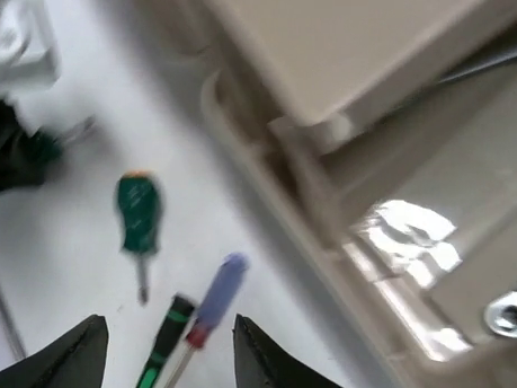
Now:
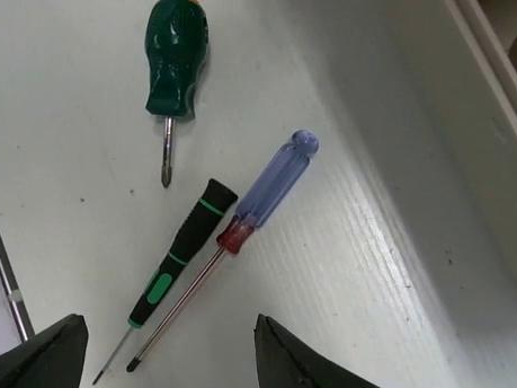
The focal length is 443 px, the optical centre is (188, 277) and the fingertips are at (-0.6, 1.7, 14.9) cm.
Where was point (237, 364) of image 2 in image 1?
out of view
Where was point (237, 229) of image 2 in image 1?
[199, 329]
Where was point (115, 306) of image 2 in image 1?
out of view
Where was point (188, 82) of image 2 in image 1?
[149, 229]
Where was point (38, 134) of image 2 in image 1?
[48, 272]
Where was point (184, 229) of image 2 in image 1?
[160, 333]
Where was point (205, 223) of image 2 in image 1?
[175, 328]
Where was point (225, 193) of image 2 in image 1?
[186, 304]
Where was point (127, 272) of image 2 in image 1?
[123, 370]
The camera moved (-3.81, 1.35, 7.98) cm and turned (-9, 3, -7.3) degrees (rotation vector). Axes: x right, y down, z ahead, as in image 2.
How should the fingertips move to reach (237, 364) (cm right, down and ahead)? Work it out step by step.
Match in image 1: out of view, so can't triangulate
Depth by eye ≈ 25.5 cm
Right of the camera = (x - centre x) * depth / focal length = (237 - 188) * 25.5 / 443 = 2.8 cm
Down from the camera = (y - centre y) * depth / focal length = (364 - 277) * 25.5 / 443 = 5.0 cm
From the fingertips = (right, down, depth) - fingertips = (2.8, 5.0, 25.5) - (-0.6, 1.7, 14.9) = (3.4, 3.3, 10.6) cm
If I closed now, would that point be between the fingertips? no
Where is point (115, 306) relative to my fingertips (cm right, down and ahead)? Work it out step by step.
Match in image 1: out of view, so can't triangulate
Depth by eye ≈ 27.6 cm
Right of the camera = (x - centre x) * depth / focal length = (115 - 188) * 27.6 / 443 = -4.5 cm
Down from the camera = (y - centre y) * depth / focal length = (306 - 277) * 27.6 / 443 = 1.8 cm
From the fingertips = (right, down, depth) - fingertips = (-4.5, 1.8, 27.6) - (-0.6, 1.7, 14.9) = (-3.9, 0.1, 12.7) cm
If I closed now, would that point be between the fingertips? no
